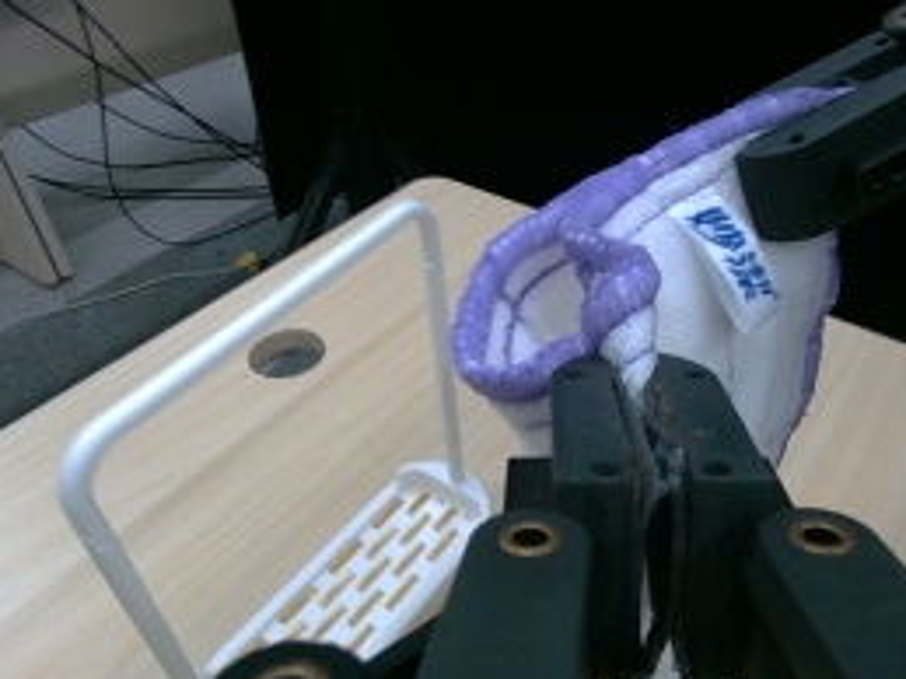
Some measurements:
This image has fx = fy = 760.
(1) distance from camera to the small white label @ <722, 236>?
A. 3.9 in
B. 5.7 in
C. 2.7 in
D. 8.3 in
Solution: B. 5.7 in
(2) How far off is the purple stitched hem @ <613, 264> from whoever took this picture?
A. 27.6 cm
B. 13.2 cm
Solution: B. 13.2 cm
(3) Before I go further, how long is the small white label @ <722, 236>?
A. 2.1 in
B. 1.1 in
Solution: B. 1.1 in
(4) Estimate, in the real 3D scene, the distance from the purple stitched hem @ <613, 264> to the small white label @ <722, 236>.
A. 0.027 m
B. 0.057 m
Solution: A. 0.027 m
